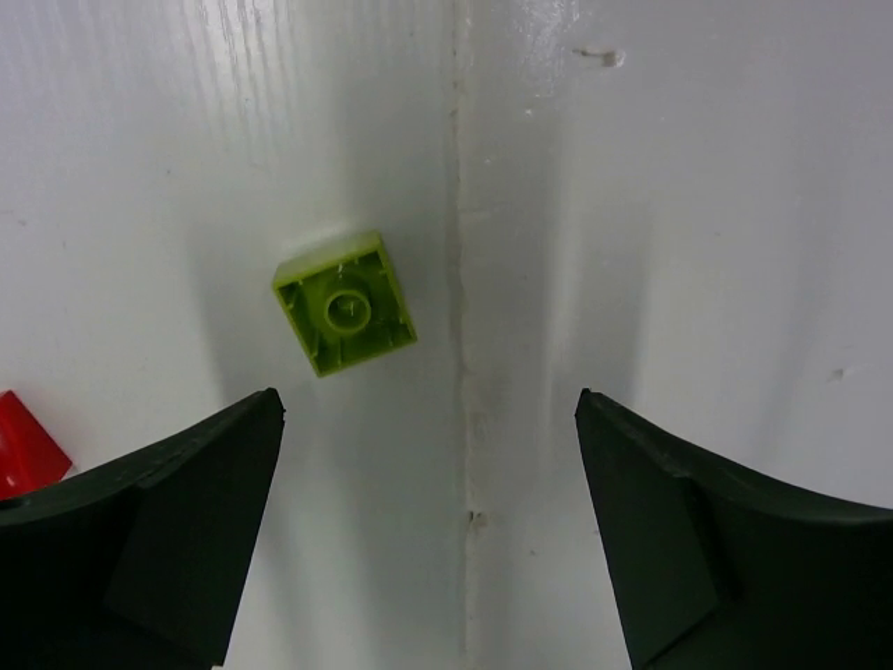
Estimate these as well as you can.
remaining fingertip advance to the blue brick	Blue brick not visible
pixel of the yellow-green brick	345,303
